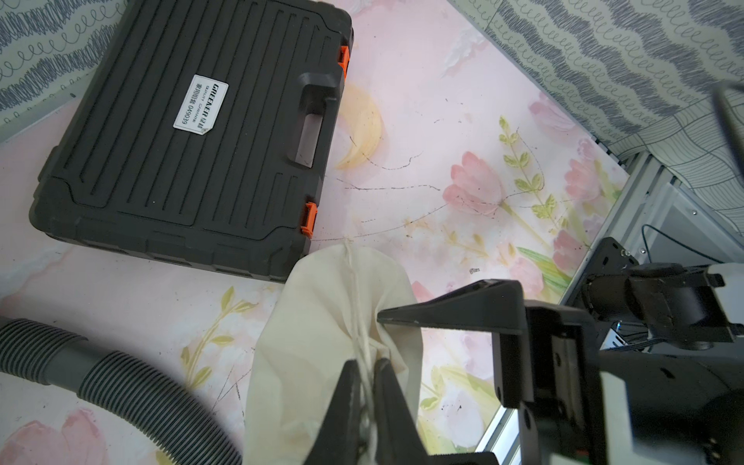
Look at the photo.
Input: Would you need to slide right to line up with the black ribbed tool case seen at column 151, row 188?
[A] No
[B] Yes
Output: [A]
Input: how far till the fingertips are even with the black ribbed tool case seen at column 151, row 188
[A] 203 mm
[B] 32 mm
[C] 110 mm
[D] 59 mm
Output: [A]
